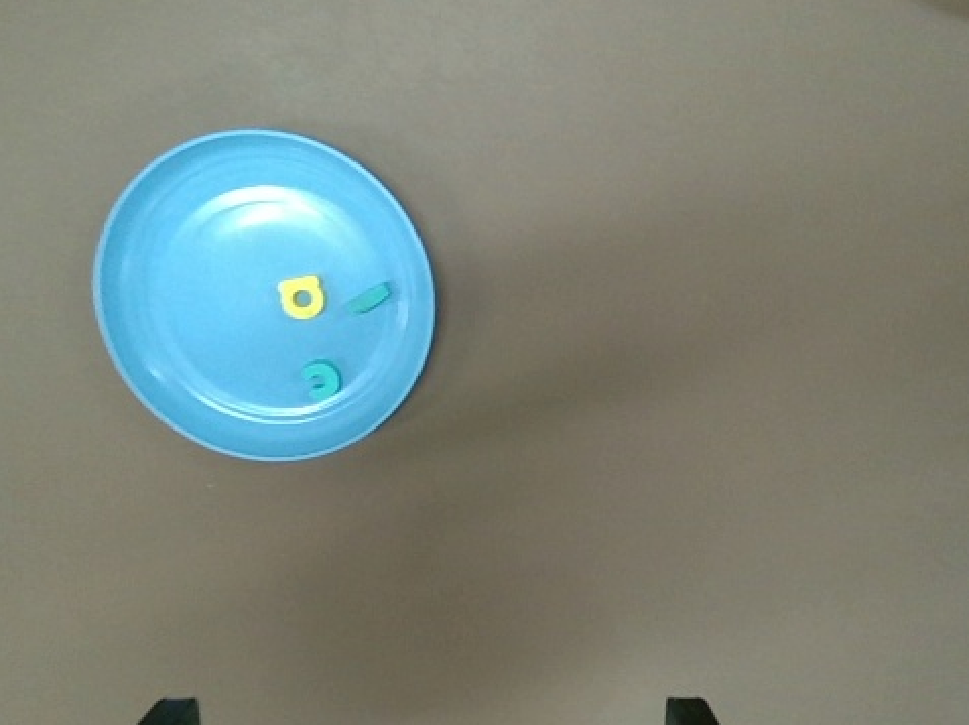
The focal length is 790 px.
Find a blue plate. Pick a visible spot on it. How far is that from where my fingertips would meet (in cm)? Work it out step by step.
Where the fingertips would meet: at (436, 714), depth ~ 16.4 cm
Blue plate: at (265, 287), depth ~ 48.0 cm
Ahead = object depth - fingertip depth = 48.0 - 16.4 = 31.6 cm
Right of the fingertips ~ -12.4 cm
Down from the fingertips ~ -14.2 cm
Total distance = sqrt(ahead**2 + right**2 + down**2) = sqrt(31.6**2 + (-12.4)**2 + (-14.2)**2) = 36.8 cm
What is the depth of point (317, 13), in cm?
43.8
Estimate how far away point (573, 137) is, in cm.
46.9
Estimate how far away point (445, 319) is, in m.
0.498
